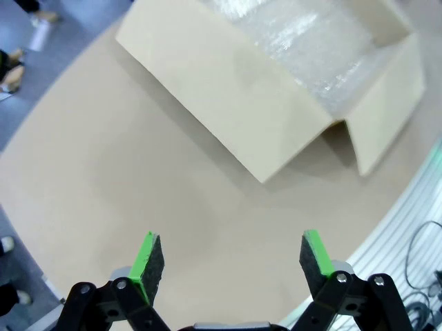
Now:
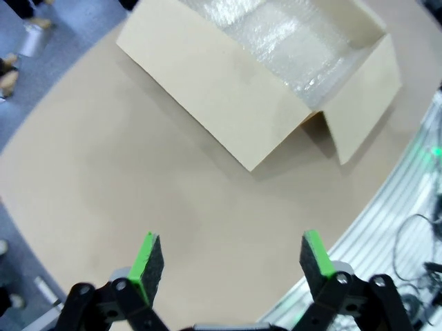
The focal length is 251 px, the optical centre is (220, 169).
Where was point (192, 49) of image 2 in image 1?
[199, 46]
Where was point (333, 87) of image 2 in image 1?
[355, 90]
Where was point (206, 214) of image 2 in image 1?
[213, 226]
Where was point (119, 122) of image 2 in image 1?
[120, 125]
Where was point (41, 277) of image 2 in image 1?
hidden
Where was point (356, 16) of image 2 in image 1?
[378, 12]
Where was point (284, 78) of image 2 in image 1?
[301, 79]
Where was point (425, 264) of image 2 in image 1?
[436, 272]
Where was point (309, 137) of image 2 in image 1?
[327, 145]
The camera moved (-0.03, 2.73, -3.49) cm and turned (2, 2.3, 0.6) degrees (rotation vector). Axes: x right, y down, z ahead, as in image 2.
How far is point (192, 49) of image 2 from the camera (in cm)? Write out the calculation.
Match in image 1: (199, 46)
Lens distortion: too large to triangulate
Estimated depth ≈ 35.1 cm
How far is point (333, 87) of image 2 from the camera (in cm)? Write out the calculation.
Match in image 1: (355, 90)
Lens distortion: too large to triangulate
Estimated depth ≈ 36.1 cm
